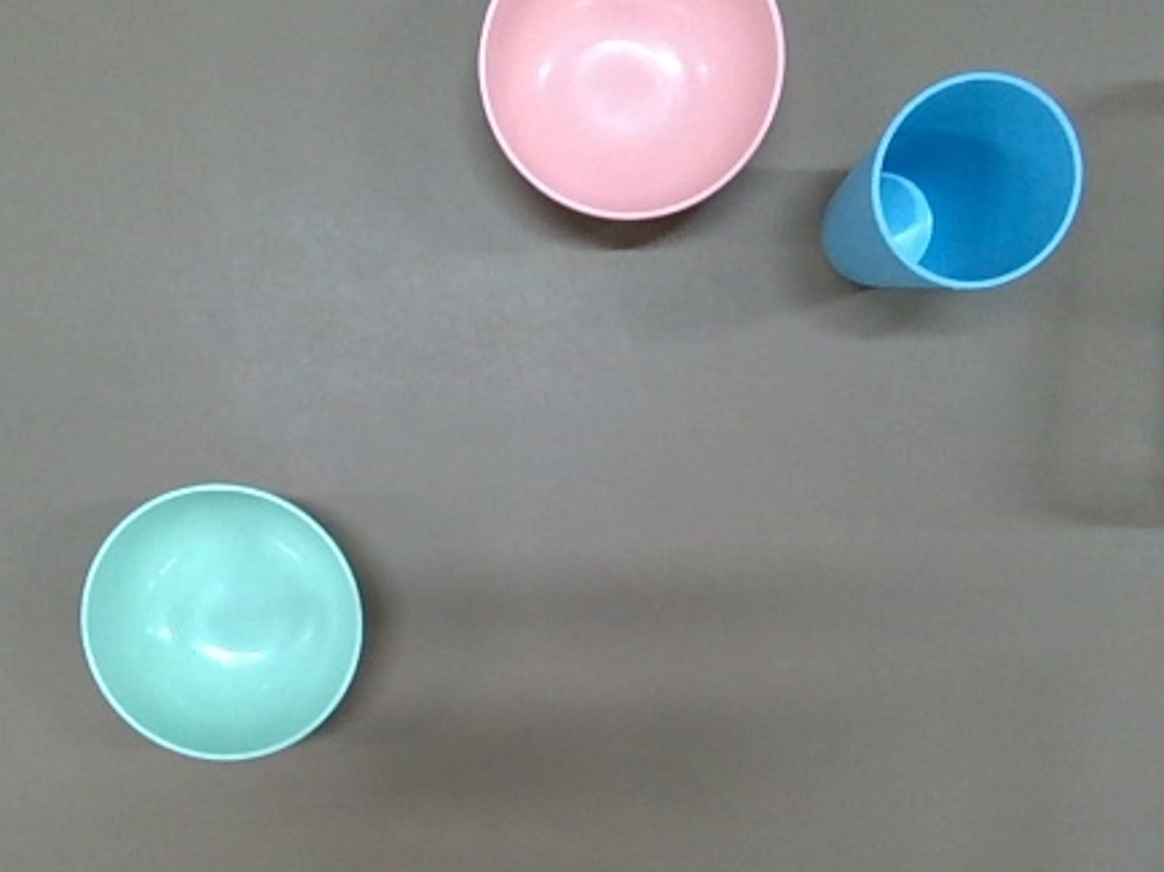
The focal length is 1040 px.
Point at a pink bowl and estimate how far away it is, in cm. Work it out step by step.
Position in the image: (631, 46)
Edge pixels: (481, 65), (781, 65)
Span in pixels = 781 - 481 = 300 px
Actual span ≈ 13.4 cm
Distance from the camera = focal length * actual span / span in pixels = 1040 * 13.4 / 300 = 46.5 cm
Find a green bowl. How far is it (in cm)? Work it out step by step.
Position in the image: (218, 610)
Edge pixels: (81, 621), (360, 621)
Span in pixels = 360 - 81 = 279 px
Actual span ≈ 13.6 cm
Distance from the camera = focal length * actual span / span in pixels = 1040 * 13.6 / 279 = 50.7 cm
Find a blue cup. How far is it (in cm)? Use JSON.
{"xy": [964, 194], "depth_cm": 47.6}
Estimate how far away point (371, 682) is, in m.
0.555
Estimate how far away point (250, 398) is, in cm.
53.5
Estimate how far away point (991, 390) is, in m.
0.522
